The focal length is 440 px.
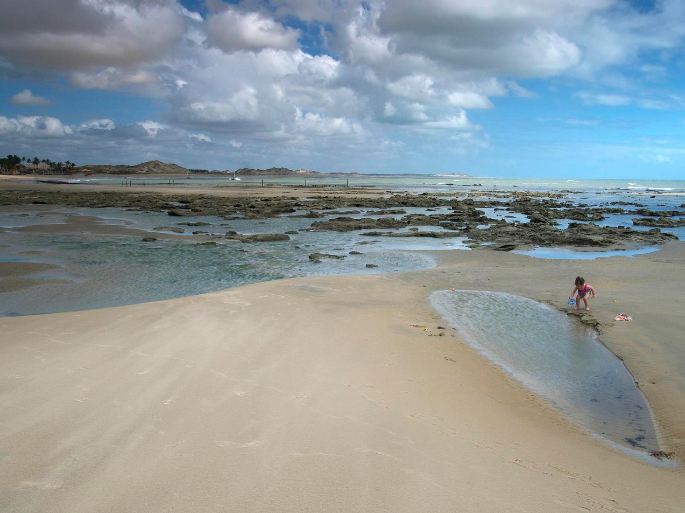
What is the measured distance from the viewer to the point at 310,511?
297 centimetres

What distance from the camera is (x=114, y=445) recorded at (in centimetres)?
362

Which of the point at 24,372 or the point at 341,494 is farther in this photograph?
the point at 24,372

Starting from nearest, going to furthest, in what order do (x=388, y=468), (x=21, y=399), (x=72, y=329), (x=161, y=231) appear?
1. (x=388, y=468)
2. (x=21, y=399)
3. (x=72, y=329)
4. (x=161, y=231)

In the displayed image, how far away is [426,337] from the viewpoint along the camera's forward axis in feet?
24.9

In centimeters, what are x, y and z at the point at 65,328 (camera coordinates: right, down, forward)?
(-427, 110, 686)

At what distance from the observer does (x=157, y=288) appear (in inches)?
443

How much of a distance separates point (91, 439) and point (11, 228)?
24.1 meters

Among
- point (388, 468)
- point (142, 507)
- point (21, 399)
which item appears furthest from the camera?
point (21, 399)

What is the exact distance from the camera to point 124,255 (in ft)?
51.8

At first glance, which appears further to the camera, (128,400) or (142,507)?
(128,400)

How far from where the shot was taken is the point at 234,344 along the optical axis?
640cm

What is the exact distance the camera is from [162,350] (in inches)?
234

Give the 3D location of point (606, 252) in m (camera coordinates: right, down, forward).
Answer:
(10.86, -0.16, 18.09)

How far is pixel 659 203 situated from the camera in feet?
159

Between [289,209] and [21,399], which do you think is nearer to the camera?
[21,399]

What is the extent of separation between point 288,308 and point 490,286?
243 inches

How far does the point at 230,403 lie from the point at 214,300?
15.5ft

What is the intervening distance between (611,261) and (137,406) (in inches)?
627

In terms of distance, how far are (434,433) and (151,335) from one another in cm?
440

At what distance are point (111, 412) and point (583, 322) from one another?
8.59 metres

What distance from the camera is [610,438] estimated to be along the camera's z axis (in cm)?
490

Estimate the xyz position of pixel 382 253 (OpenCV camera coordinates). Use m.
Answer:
(1.56, -0.10, 17.31)
